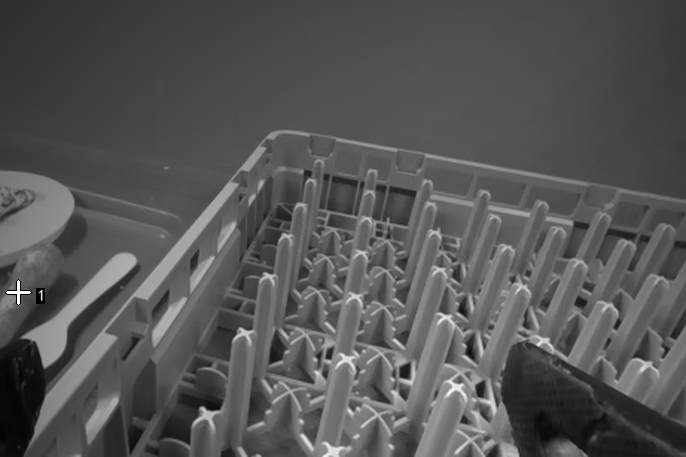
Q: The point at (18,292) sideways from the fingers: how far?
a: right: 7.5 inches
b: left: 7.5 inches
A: b
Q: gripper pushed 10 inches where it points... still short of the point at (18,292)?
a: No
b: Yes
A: a
